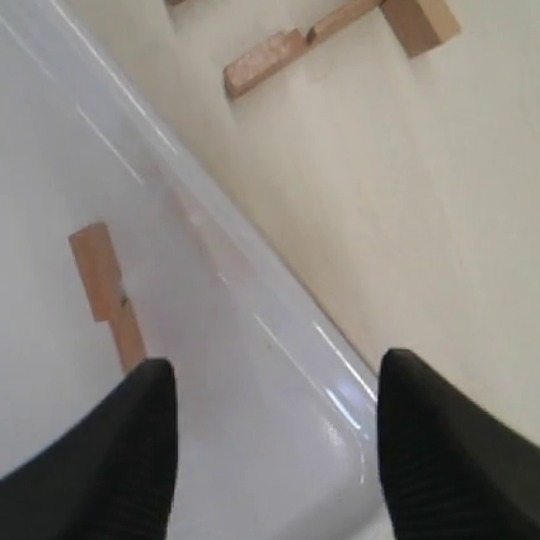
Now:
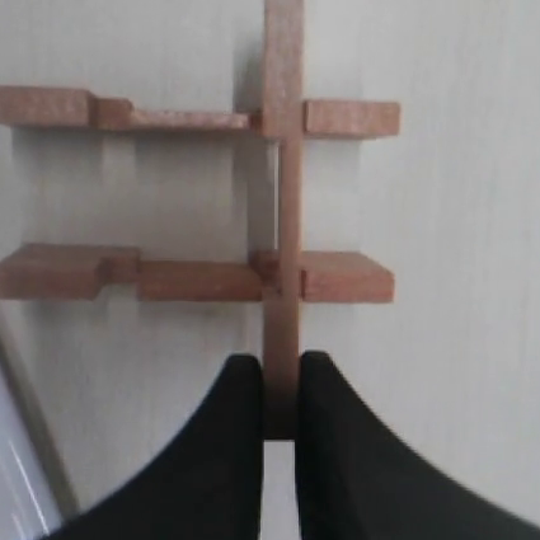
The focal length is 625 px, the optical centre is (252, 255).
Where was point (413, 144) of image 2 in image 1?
out of view
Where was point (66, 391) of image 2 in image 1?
[241, 166]
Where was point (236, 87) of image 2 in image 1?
out of view
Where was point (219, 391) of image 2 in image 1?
on the gripper
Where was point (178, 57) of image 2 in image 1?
out of view
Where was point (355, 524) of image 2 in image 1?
on the gripper
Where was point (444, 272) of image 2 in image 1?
out of view
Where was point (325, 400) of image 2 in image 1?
on the gripper
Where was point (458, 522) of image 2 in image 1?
on the gripper
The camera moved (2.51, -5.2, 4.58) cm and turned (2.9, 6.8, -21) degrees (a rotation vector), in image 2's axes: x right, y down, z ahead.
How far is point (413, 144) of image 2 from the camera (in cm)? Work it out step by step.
Same point in image 1: out of view, so can't triangulate
Depth: about 14.4 cm
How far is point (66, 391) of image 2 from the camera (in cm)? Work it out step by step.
Same point in image 1: (241, 166)
Lens distortion: small
Without the rotation = (241, 166) rotated by (-2.9, -6.8, 21) degrees = (195, 185)
Shift in y = 185 - 391 = -206 px
Pixels from centre = 185 - 255 = -70 px
Depth = (focal length * move down - pixels from centre * move ahead) / shift = (625 * (-5.2) - (-70) * 4.58) / (-206) = (-3250 - (-320.6)) / (-206) = -2929.4 / (-206) = 14.2 cm
